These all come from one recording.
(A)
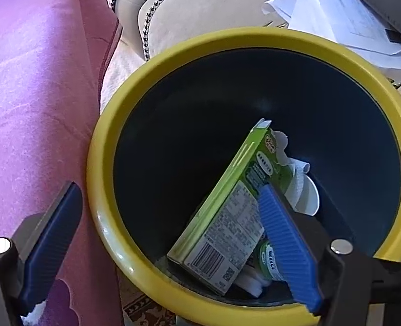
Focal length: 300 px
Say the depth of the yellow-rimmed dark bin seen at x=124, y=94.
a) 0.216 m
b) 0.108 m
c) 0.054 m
a) 0.216 m

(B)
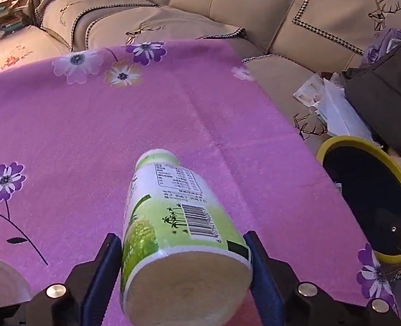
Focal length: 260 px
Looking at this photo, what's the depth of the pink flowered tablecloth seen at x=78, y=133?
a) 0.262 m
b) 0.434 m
a) 0.262 m

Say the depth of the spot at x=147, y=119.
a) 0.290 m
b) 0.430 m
a) 0.290 m

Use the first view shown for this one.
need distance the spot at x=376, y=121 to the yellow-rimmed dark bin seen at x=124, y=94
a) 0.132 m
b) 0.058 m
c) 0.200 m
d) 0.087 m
c) 0.200 m

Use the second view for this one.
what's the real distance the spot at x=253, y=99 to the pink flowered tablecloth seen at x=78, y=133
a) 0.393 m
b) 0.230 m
b) 0.230 m

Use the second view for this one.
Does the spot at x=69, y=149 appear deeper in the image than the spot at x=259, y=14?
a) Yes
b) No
b) No

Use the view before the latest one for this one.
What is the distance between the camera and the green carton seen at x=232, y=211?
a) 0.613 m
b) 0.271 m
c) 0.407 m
b) 0.271 m

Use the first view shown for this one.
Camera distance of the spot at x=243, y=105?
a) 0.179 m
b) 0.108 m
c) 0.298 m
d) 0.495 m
c) 0.298 m

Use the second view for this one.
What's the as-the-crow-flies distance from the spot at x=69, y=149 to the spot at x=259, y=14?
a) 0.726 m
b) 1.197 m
b) 1.197 m

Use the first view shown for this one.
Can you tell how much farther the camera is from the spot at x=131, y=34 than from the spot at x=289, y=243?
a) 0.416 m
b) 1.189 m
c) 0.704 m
c) 0.704 m

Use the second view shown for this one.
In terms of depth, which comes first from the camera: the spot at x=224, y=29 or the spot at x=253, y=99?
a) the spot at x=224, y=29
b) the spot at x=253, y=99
b) the spot at x=253, y=99

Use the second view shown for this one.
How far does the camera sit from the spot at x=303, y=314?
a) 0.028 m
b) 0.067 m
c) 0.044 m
b) 0.067 m

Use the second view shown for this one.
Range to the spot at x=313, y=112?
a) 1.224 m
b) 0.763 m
b) 0.763 m

